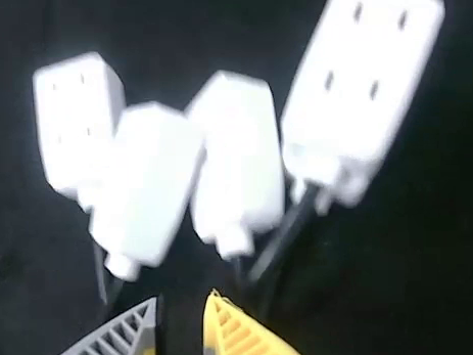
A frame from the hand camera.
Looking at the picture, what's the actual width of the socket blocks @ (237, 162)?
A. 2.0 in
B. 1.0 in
B.
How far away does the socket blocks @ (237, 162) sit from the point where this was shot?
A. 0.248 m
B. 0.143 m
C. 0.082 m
B.
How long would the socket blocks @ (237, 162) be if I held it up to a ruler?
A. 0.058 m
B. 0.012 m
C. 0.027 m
A.
